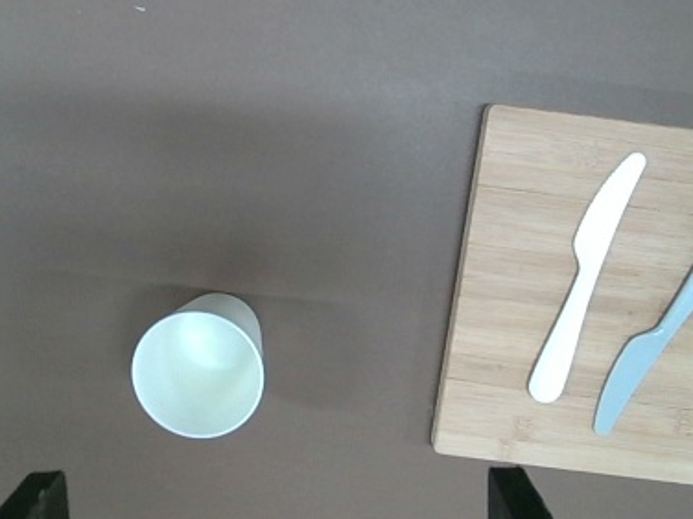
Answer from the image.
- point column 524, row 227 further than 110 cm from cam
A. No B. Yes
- A
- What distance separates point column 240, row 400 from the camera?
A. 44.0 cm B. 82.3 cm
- A
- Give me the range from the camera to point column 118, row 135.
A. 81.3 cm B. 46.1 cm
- B
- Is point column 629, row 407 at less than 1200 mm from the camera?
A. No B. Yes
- B
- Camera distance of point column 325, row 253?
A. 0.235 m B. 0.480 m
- B
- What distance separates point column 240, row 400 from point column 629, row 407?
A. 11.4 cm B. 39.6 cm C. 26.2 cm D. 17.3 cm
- C
